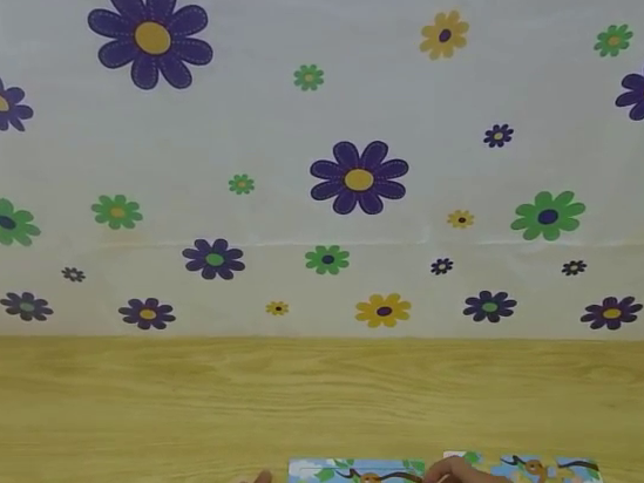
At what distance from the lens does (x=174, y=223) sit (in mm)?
642

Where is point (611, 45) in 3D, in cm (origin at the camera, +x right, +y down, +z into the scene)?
(24.3, -18.1, 51.0)

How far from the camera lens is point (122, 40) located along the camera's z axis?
50.1 cm

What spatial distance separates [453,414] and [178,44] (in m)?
0.515

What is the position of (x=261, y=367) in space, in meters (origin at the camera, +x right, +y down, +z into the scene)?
(-0.077, 0.181, 0.730)

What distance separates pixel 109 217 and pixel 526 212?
1.468 feet

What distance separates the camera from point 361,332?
75.3 cm

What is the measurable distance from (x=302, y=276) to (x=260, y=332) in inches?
4.87

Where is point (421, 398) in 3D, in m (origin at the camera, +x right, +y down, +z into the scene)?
(0.121, 0.211, 0.680)

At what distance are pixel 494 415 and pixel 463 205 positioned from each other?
27.2 cm

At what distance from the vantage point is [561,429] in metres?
0.630

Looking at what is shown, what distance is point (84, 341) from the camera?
0.766m

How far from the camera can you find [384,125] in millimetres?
561

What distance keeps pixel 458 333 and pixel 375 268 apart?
0.533ft

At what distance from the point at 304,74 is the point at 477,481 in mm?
428

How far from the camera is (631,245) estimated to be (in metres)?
0.649

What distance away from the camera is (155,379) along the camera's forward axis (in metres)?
0.718

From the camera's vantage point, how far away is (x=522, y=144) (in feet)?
1.863
